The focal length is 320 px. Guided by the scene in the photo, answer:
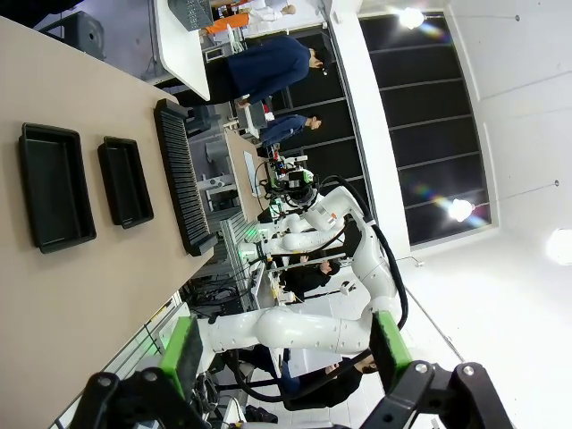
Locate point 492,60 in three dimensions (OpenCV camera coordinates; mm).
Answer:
(3605, -2768, 4319)

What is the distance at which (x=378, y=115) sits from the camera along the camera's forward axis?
5.48 metres

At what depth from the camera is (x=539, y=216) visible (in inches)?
165.96

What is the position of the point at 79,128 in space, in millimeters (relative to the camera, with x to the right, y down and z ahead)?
(-393, -173, 509)

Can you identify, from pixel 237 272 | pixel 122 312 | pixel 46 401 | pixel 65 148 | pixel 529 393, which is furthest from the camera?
pixel 529 393

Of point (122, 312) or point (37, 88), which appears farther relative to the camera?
point (122, 312)

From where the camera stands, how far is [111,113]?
0.63 meters

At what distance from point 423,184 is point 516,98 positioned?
2.42m

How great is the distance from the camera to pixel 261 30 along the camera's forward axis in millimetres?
5220

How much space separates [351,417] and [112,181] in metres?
2.92

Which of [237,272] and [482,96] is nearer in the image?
[237,272]

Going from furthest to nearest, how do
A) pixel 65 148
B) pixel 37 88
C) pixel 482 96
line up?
pixel 482 96
pixel 65 148
pixel 37 88

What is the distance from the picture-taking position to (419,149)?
560.8 centimetres

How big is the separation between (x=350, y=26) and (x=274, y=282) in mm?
5041

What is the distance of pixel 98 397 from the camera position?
81mm

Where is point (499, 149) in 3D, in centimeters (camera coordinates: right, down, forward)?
(390.7, -127.3, 493.0)

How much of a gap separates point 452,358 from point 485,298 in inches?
49.28

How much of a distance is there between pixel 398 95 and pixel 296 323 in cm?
561.1

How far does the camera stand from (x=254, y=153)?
9.127 ft

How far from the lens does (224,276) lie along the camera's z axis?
215.8 cm

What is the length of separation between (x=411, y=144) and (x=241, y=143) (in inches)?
169.56

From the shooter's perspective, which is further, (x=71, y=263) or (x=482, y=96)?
(x=482, y=96)

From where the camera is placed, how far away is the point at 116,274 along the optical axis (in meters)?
0.56
